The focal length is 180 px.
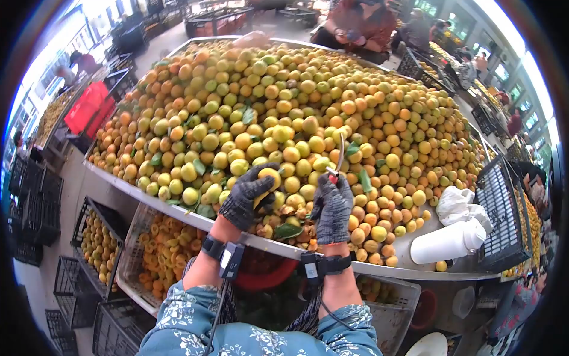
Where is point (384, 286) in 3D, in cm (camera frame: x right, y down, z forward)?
(43.8, 46.5, 61.2)

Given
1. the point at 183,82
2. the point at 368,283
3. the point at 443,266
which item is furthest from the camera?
the point at 368,283

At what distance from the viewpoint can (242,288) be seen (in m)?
0.660

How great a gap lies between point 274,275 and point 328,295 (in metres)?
0.387

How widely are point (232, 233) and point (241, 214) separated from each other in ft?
0.134

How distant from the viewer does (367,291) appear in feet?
1.808

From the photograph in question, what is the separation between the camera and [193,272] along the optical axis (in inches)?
11.32

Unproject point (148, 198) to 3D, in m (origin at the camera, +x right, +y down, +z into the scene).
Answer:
(-0.384, 0.052, 0.413)

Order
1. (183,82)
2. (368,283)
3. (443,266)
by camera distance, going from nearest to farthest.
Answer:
(443,266)
(183,82)
(368,283)

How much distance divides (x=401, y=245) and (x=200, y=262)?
539 millimetres

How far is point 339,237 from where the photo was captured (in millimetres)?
301

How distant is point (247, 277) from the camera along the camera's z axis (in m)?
0.659

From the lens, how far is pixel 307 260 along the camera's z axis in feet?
1.083

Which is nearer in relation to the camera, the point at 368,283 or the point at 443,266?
the point at 443,266

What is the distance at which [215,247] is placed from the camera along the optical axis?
0.993 ft

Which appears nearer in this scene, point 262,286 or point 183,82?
point 183,82

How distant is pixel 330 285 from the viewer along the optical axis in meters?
0.297

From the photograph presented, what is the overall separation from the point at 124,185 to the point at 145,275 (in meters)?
0.484

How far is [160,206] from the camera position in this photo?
0.410 meters

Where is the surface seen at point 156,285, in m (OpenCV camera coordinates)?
(-0.541, 0.440, 0.532)

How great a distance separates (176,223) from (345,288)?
2.030 ft

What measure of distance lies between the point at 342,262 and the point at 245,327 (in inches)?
9.29
